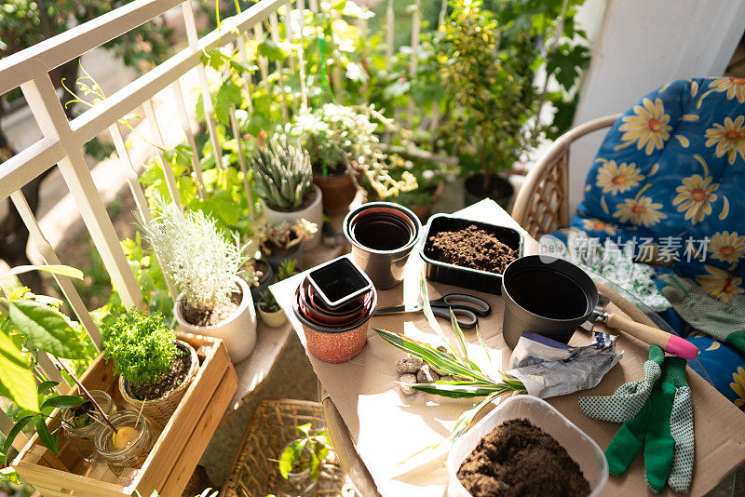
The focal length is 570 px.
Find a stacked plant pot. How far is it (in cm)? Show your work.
Location: (334, 321)
Edges: (299, 285), (361, 349)
Size in the image = √((361 − 299)² + (349 − 285)²) = 89 px
True size ≈ 12.2 cm
Distance from the camera = focal length × true size / size in the image = 570 × 12.2 / 89 = 78.1 cm
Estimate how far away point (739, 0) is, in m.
1.213
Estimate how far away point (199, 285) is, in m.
1.001
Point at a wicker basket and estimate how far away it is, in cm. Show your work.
Location: (167, 400)
Edges: (142, 414), (198, 362)
Size in the image = √((198 − 142)² + (414 − 362)²) = 76 px
True size ≈ 11.8 cm
Distance from the camera = focal length × true size / size in the image = 570 × 11.8 / 76 = 88.5 cm
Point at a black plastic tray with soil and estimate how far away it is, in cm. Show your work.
Location: (461, 271)
Edges: (419, 250), (521, 256)
Size in the image = √((521 − 419)² + (256 − 250)²) = 102 px
True size ≈ 15.8 cm
Distance from the camera = focal length × true size / size in the image = 570 × 15.8 / 102 = 88.3 cm
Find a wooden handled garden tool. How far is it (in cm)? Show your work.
Location: (641, 331)
Edges: (592, 312), (697, 354)
Size in the image = √((697 − 592)² + (354 − 312)²) = 113 px
True size ≈ 15.6 cm
Distance from the camera = focal length × true size / size in the image = 570 × 15.6 / 113 = 78.7 cm
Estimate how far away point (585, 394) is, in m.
0.763
